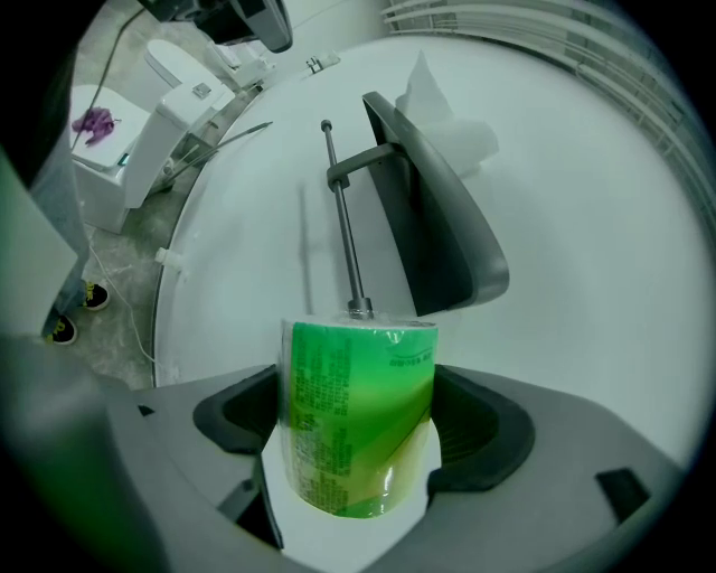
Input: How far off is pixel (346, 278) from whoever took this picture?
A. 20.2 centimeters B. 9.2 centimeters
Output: A
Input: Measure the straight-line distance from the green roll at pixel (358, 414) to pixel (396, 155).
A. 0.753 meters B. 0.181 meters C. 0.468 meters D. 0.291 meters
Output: B
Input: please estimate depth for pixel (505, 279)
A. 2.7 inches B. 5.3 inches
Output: A
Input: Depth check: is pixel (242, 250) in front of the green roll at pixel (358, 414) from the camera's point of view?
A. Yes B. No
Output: B
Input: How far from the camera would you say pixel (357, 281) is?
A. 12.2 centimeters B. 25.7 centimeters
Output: A
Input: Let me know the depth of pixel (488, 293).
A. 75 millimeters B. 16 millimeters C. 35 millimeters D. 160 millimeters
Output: A
